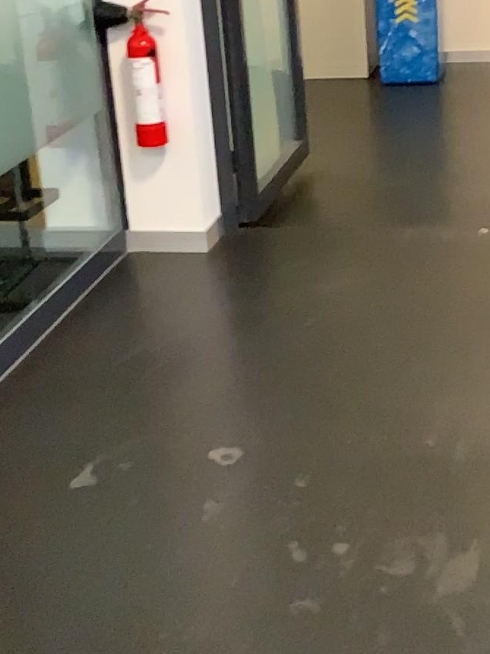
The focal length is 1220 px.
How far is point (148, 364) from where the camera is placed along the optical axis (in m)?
3.59

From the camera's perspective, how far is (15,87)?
4.35 m

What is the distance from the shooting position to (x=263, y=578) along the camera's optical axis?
8.41 feet

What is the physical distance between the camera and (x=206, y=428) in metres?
3.19

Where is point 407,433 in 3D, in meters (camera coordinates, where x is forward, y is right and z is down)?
(3.05, 0.40, 0.26)

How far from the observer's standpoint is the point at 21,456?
10.3 ft

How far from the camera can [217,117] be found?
4.38 meters

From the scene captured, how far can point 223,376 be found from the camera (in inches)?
137

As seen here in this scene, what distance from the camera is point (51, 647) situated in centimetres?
242

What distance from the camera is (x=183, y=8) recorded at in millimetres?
4118

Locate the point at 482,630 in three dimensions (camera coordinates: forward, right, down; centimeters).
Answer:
(233, 44, 56)

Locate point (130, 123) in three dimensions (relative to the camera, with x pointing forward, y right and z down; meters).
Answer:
(4.33, -0.41, -0.72)
